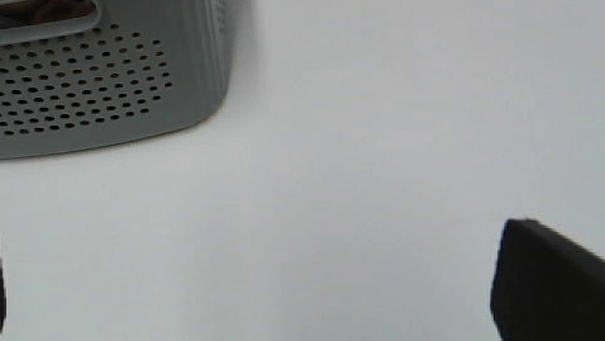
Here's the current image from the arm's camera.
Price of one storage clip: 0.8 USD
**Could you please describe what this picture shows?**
A grey plastic basket with small holes in its side sits at the upper left of a mostly empty white surface, with dark gripper parts at the edges of the view.

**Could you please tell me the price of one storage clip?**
One storage clip costs 0.8 USD.

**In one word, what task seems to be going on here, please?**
Unclear

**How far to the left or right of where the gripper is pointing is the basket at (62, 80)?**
The side-to-side move that centers the gripper on the basket at (62, 80) is 110mm left.

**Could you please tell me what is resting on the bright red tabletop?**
The surface is white, not red.

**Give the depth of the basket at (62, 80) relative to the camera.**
From where the picture was taken, the basket at (62, 80) is about 383mm away.

